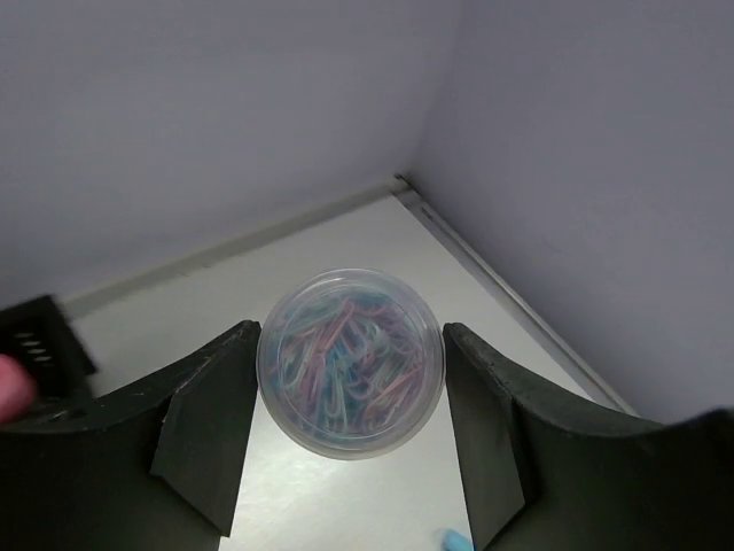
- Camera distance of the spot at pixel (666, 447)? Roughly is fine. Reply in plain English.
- Along the camera's viewing axis, the spot at pixel (666, 447) is 0.04 metres out.
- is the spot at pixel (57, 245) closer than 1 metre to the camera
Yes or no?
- yes
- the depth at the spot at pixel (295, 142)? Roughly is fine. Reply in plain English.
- In this image, the depth of the spot at pixel (295, 142) is roughly 0.53 metres.
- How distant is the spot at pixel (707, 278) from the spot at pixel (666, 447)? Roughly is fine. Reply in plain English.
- As the crow flies, the spot at pixel (666, 447) to the spot at pixel (707, 278) is 0.51 metres.
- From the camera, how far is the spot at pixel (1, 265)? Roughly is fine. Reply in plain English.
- Relative to the camera, the spot at pixel (1, 265) sits at a depth of 0.41 metres.
